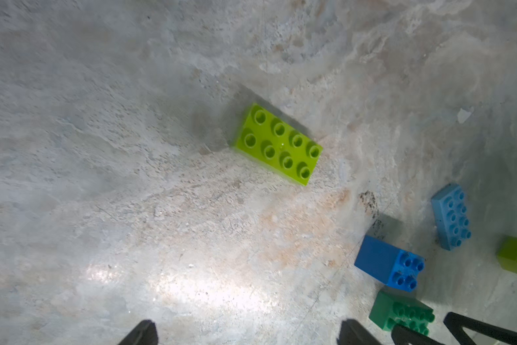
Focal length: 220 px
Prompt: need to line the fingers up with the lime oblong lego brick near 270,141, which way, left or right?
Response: The lime oblong lego brick near 270,141? right.

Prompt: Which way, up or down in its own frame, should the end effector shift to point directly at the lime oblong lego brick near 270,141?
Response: It's up.

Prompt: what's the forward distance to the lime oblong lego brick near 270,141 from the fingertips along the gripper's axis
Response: I'd say 10.0 centimetres.

